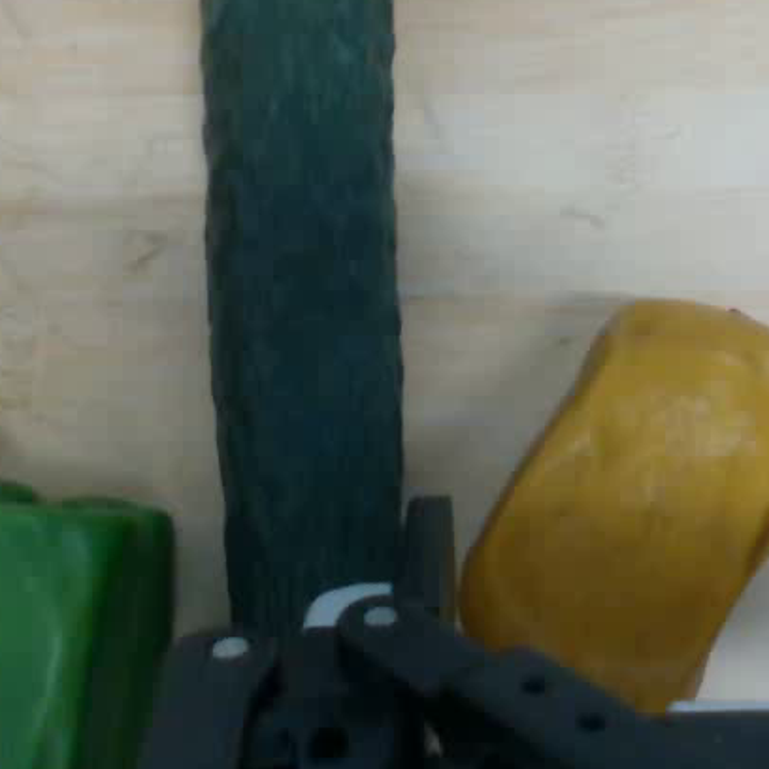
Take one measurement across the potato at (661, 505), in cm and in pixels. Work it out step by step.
True span ~ 4.7 cm
Edges: (540, 436), (762, 563)
Apparent span = sqrt((762 - 540)**2 + (563 - 436)**2) = 256 px
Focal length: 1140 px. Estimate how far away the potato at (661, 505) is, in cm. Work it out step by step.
Depth = focal length * true span / apparent span = 1140 * 4.7 / 256 = 20.9 cm
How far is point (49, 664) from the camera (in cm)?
19.8
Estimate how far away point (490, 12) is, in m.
0.272
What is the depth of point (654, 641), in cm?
20.7
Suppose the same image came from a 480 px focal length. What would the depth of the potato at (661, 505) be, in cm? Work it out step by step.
Depth = focal length * true span / apparent span = 480 * 4.7 / 256 = 8.8 cm
